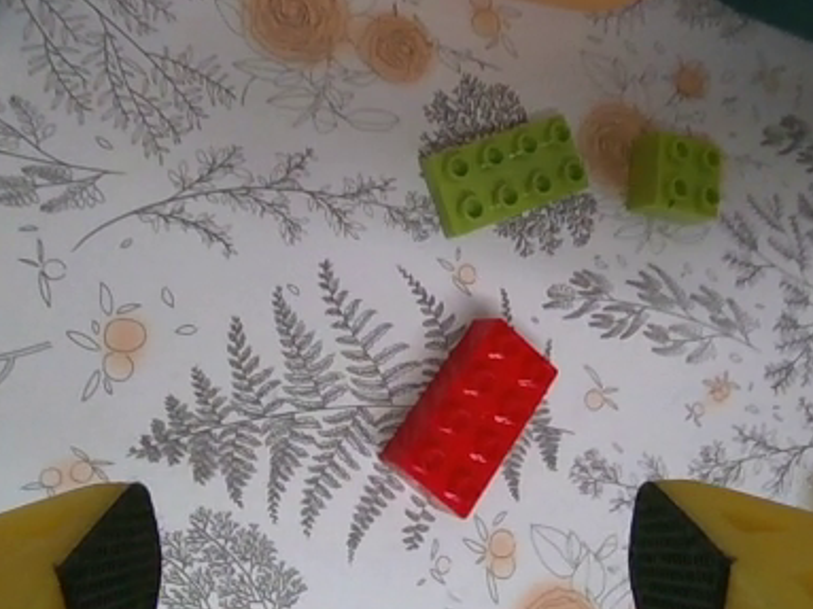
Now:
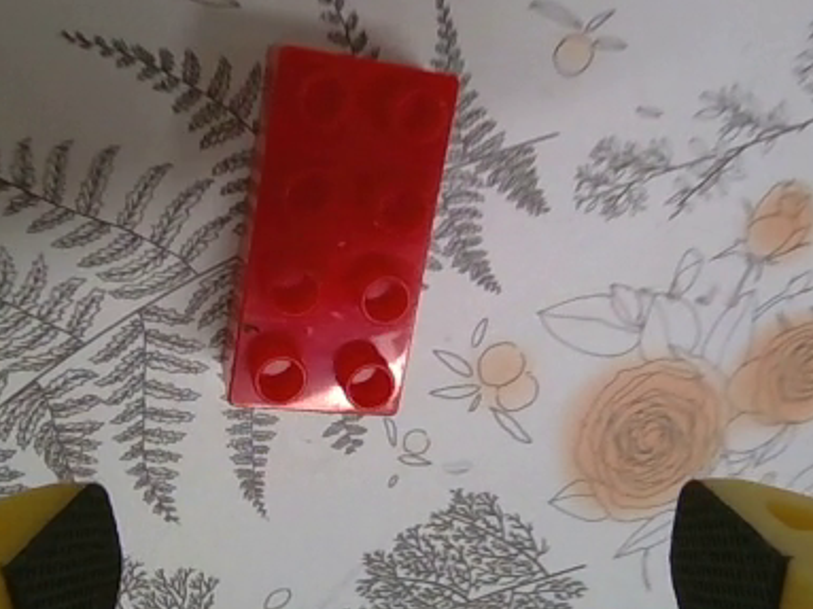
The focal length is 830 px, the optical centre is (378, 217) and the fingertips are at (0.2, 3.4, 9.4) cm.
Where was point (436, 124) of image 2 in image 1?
[541, 388]
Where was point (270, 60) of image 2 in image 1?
[484, 322]
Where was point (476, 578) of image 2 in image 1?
out of view
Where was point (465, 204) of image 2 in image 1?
[521, 444]
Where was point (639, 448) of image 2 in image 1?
out of view
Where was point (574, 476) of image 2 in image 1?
out of view
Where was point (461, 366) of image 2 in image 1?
[483, 532]
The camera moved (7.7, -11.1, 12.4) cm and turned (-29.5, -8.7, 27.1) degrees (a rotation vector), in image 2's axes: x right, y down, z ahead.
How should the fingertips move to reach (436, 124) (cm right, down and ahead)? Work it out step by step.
In image 1: (541, 388)
Lens distortion: small
Corrected for the turn = (541, 388) rotated by (29.5, 8.7, -27.1) degrees = (647, -175)
Disparity in y = -175 − 124 = -299 px
Pixels from centre = -175 − 217 = -392 px
Depth = (focal length × move down − pixels from centre × move ahead) / disparity = (830 × (-11.1) − (-392) × 12.4) / (-299) = (-9213 − (-4860.8)) / (-299) = -4352.2 / (-299) = 14.6 cm
Right of the camera = (x − centre x) × depth / focal length = (436 − 378) × 14.6 / 830 = 1.0 cm
Down from the camera = (y − centre y) × depth / focal length = (124 − 217) × 14.6 / 830 = -1.6 cm
From the fingertips = (right, down, depth) − fingertips = (1.0, -1.6, 14.6) − (0.2, 3.4, 9.4) = (0.8, -5.0, 5.2) cm
Between the fingers? no
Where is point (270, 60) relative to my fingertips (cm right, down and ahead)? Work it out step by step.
In image 1: (484, 322)
Lens distortion: small
Corrected for the turn = (484, 322) rotated by (29.5, 8.7, -27.1) degrees = (561, -215)
Disparity in x = 561 − 270 = 291 px
Pixels from centre = 561 − 378 = 183 px
Depth = (focal length × move right − pixels from centre × move ahead) / disparity = (830 × 7.7 − 183 × 12.4) / 291 = (6391 − 2269.2) / 291 = 4121.8 / 291 = 14.2 cm
Right of the camera = (x − centre x) × depth / focal length = (270 − 378) × 14.2 / 830 = -1.8 cm
Down from the camera = (y − centre y) × depth / focal length = (60 − 217) × 14.2 / 830 = -2.7 cm
From the fingertips = (right, down, depth) − fingertips = (-1.8, -2.7, 14.2) − (0.2, 3.4, 9.4) = (-2.0, -6.1, 4.8) cm
Between the fingers? no
